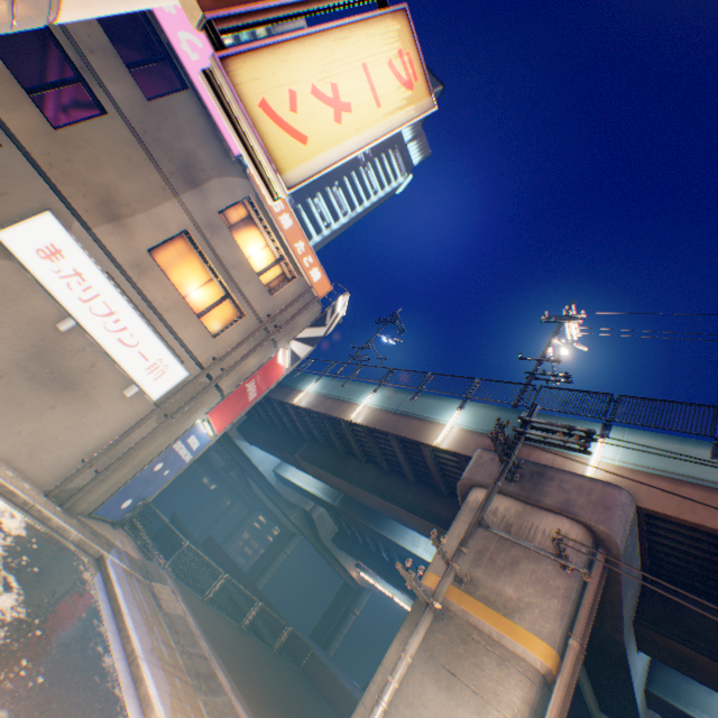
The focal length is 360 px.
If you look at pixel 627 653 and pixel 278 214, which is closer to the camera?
pixel 627 653

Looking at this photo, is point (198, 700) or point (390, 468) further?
point (390, 468)

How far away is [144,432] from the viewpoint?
12.3 m

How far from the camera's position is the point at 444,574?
7555 millimetres

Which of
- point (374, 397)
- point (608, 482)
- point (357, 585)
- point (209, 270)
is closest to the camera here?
point (608, 482)

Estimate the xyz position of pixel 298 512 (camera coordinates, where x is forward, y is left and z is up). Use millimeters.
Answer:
(35781, 5982, -15263)

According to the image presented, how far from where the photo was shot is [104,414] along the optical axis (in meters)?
11.5

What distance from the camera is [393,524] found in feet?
72.8

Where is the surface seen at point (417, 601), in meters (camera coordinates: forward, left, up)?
(9.10, -1.49, -6.16)

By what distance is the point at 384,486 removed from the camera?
17.8 meters

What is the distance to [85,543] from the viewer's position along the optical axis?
32.9 feet

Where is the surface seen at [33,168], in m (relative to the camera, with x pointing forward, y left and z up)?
(10.02, 9.09, 5.31)

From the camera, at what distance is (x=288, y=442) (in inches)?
962

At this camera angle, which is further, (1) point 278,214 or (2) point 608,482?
(1) point 278,214

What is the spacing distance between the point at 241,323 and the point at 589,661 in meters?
17.0

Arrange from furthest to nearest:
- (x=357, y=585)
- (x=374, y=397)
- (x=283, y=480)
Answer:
(x=357, y=585) > (x=283, y=480) > (x=374, y=397)

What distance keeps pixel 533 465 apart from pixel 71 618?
11328 millimetres

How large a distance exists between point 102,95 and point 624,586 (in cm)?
2006

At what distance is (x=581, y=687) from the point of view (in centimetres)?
1252

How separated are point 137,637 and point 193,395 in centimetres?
744

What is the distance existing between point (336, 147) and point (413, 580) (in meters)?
7.10

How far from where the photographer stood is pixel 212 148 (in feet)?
43.3

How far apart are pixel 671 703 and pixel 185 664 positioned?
15.8 metres
